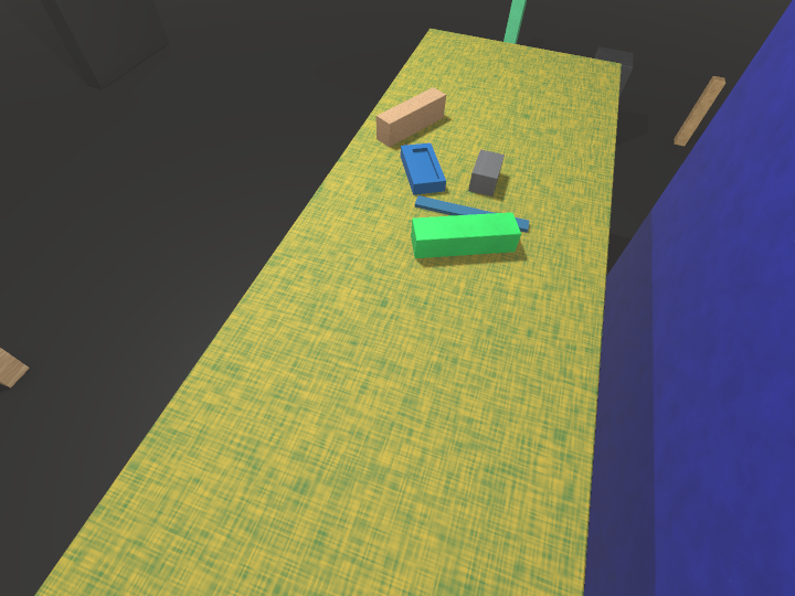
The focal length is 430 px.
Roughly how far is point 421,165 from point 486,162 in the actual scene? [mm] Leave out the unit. 120
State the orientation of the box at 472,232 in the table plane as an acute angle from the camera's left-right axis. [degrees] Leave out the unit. 7
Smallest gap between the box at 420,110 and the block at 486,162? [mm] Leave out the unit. 159
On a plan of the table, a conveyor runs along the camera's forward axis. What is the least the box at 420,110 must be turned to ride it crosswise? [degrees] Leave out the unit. 44
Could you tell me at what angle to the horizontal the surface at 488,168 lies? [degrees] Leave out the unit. 0
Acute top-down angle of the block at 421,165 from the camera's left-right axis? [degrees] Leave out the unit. 79
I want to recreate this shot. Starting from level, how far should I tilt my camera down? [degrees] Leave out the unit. 54
